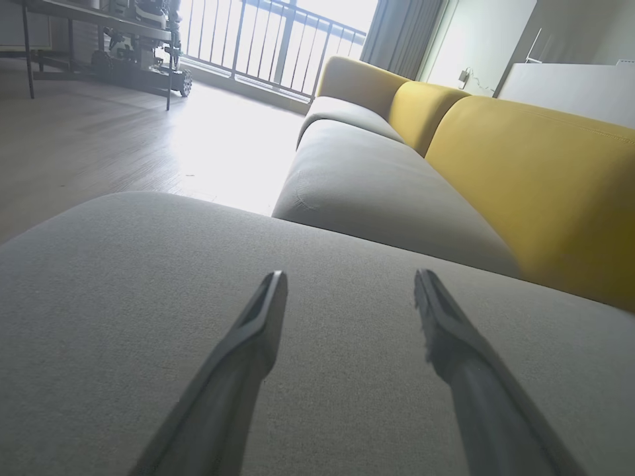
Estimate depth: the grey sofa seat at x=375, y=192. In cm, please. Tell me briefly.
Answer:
71.7 centimeters, roughly.
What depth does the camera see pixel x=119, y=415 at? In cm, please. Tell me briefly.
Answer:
Roughly 20.2 centimeters from the viewpoint.
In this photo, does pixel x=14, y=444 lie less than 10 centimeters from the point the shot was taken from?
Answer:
No.
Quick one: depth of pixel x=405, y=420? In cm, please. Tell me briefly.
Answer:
Close to 23.2 centimeters.
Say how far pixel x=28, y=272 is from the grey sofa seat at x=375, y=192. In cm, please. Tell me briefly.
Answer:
Estimated: 58.4 centimeters.
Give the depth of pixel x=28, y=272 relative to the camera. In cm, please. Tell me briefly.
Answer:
Looks like 28.9 centimeters.
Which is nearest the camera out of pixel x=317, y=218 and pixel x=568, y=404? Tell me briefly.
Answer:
Pixel x=568, y=404 is in front.
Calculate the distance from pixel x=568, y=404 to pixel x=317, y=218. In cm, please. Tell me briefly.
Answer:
Roughly 47.2 centimeters in a straight line.
